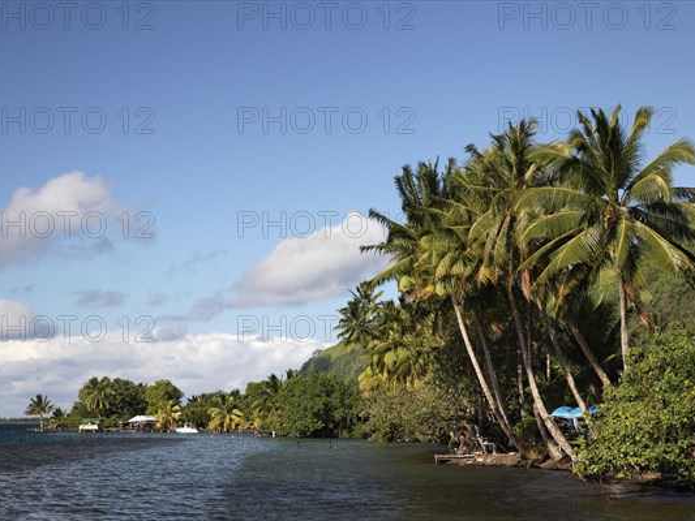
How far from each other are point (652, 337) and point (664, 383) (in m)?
3.46

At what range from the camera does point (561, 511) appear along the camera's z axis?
2604 centimetres

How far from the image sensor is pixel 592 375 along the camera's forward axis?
146 feet

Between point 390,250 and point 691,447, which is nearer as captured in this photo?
point 691,447

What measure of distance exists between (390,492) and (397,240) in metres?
18.4

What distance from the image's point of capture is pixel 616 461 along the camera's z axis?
2748cm

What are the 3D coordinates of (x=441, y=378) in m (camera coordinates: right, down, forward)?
(6.68, 8.39, 52.23)

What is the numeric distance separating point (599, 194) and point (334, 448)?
2015 inches

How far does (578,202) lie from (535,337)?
2062 centimetres

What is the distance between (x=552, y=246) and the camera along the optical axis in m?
33.3

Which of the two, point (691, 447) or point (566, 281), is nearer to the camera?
point (691, 447)

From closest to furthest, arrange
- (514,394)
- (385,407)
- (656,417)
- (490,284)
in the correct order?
(656,417)
(490,284)
(514,394)
(385,407)

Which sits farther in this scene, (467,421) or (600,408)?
(467,421)

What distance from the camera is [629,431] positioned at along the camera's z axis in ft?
88.5

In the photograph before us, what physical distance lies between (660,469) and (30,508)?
84.6 ft

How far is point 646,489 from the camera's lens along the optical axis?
30892 mm

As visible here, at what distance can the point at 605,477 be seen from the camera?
116 feet

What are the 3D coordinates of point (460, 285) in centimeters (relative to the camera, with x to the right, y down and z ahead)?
(645, 145, 4173)

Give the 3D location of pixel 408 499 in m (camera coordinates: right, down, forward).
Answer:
(2.61, 10.16, 31.23)

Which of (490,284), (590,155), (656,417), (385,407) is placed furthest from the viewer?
(385,407)

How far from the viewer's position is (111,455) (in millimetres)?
75851

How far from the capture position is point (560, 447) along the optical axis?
4110cm

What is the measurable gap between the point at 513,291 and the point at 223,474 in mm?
21772
